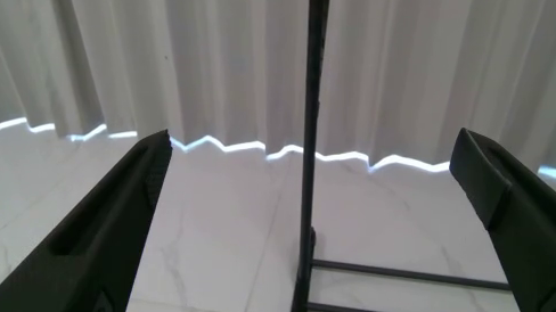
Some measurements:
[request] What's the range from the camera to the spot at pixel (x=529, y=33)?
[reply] 1.11 m
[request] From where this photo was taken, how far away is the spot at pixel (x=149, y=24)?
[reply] 1.30 m
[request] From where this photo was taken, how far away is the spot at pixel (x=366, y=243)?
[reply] 1.09 m
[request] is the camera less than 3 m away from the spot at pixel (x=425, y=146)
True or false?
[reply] True
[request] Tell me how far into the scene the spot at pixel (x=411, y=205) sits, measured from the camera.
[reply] 1.23 m
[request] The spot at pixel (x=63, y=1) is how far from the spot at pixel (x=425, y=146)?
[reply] 1.44 m
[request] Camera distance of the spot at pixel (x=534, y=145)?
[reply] 1.28 m
